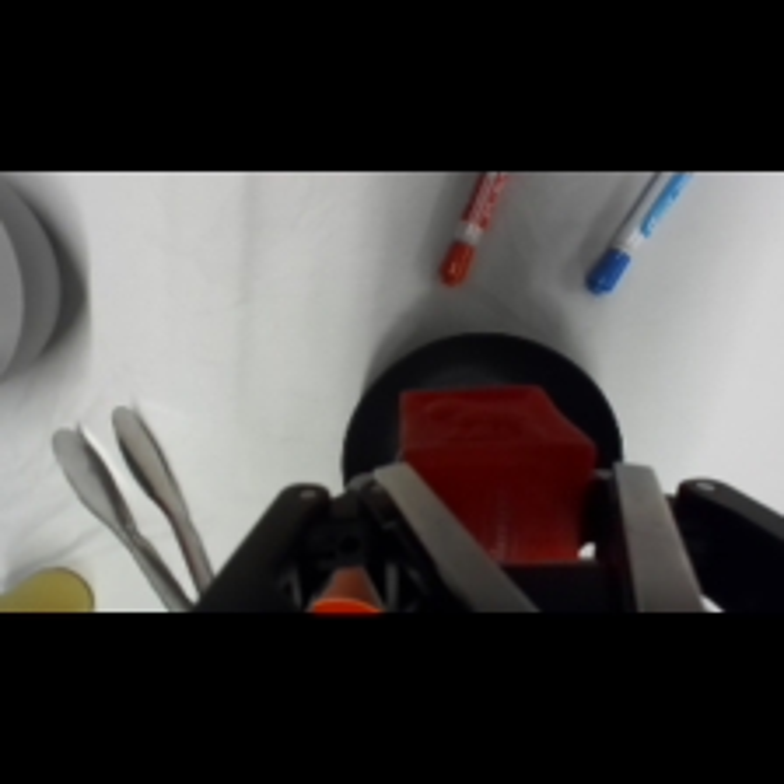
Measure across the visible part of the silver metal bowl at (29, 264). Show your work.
True size ≈ 9.6 cm
Edges: (29, 211), (29, 362)
Size in the image = 362 − 211 = 151 px
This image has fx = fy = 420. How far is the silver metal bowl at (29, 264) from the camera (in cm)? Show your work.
Depth = focal length × true size ÷ size in the image = 420 × 9.6 ÷ 151 = 26.7 cm
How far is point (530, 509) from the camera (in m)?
0.123
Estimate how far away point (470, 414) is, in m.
0.141
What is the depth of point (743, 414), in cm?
31.5
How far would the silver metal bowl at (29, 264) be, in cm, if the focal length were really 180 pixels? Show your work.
Depth = focal length × true size ÷ size in the image = 180 × 9.6 ÷ 151 = 11.4 cm
